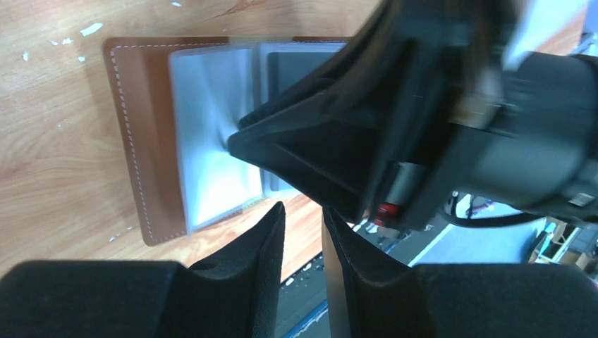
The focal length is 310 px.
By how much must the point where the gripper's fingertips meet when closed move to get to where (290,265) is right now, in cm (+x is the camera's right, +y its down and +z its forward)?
(-1.1, 6.0, 10.6)

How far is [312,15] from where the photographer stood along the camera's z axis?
18.6 centimetres

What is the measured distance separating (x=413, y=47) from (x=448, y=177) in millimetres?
44

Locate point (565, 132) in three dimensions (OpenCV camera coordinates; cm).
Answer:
(7.9, -1.2, 9.1)

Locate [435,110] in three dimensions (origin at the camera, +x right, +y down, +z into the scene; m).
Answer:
(0.038, -0.018, 0.087)

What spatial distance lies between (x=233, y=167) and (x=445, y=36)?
13.8cm

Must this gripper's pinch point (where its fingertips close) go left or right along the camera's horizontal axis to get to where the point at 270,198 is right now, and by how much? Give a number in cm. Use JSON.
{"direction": "left", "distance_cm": 2.4}

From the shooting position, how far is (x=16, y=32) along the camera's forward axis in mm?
116

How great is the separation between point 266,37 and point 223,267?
14.3 cm

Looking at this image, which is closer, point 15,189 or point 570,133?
point 570,133

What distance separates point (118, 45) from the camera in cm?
13.5

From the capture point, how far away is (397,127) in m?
0.09

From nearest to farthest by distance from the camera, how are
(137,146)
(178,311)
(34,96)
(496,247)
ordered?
(178,311) < (34,96) < (137,146) < (496,247)

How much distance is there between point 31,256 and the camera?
0.14m

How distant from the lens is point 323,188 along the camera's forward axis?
0.15 metres

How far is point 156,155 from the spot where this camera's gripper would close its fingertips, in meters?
0.08

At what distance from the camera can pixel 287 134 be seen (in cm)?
13.8

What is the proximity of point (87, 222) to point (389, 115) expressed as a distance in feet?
0.51

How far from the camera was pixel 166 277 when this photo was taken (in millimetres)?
33

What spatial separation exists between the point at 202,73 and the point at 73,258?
0.381ft

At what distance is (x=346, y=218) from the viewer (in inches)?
5.80

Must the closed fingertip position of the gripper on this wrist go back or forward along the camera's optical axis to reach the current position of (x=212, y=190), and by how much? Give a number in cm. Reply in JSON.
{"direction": "forward", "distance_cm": 3.1}

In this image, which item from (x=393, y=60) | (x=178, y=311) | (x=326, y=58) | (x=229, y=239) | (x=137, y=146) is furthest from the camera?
(x=229, y=239)

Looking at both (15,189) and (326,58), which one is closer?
(15,189)

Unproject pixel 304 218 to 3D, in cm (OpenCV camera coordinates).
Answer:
(0.0, 3.7, 24.5)

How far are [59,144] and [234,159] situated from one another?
0.271ft

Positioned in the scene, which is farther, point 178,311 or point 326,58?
point 326,58
